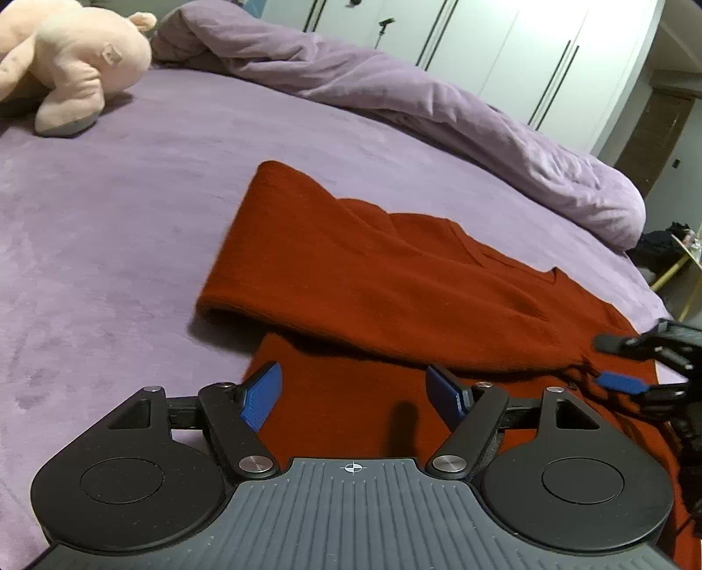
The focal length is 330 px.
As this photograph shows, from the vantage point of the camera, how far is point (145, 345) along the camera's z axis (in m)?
0.15

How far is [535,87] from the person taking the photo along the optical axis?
4.855 feet

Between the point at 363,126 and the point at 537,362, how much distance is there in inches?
23.21

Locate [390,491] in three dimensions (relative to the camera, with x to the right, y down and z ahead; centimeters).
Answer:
(0.8, 3.8, 5.3)

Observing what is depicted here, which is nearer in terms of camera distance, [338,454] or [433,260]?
[338,454]

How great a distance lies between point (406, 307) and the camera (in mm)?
215

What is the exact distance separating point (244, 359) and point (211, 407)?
3.36 inches

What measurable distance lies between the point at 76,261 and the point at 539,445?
259mm

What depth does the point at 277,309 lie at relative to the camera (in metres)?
0.16

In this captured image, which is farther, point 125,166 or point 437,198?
point 437,198

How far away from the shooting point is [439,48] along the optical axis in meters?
1.54

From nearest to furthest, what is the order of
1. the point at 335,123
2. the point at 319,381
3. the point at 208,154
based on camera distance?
the point at 319,381 < the point at 208,154 < the point at 335,123

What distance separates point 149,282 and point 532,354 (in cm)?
25.9

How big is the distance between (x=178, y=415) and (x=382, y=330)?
0.13 m

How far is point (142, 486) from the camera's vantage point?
4.7cm

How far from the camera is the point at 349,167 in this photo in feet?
1.38

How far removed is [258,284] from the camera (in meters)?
0.17

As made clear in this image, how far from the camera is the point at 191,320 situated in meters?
0.17

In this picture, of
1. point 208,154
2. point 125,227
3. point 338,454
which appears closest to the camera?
point 338,454

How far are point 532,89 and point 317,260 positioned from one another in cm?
209.7

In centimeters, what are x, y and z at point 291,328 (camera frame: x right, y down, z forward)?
(-3.0, 1.9, 16.4)

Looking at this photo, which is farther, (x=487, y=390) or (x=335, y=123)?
(x=335, y=123)

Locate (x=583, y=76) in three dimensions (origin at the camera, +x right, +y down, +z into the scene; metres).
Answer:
(1.431, -1.320, 1.301)
